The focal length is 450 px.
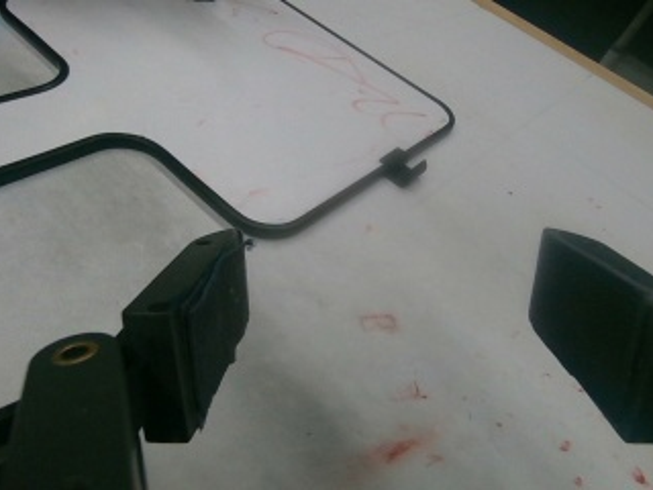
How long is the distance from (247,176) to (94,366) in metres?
0.13

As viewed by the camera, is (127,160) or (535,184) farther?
(535,184)

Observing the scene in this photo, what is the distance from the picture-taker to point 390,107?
250 millimetres

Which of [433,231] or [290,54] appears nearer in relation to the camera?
[433,231]

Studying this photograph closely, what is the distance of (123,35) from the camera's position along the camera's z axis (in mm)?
236

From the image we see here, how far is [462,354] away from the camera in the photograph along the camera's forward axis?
160 millimetres

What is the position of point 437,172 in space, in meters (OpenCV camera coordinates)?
(0.058, -0.038, 0.227)

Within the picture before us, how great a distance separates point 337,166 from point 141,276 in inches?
3.87

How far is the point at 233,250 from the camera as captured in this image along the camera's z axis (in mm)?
91

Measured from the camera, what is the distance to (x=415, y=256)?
0.19 meters

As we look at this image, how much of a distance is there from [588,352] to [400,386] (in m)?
0.08

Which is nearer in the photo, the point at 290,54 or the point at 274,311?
the point at 274,311

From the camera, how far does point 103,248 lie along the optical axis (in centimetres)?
15.6

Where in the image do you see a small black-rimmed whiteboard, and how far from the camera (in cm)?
(229, 92), 22.4 cm

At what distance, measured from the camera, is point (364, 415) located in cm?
13.8

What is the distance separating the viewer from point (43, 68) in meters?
0.21

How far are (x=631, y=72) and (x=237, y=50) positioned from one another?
159.8 centimetres

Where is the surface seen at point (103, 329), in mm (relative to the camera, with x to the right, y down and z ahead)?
(-67, 26, 138)
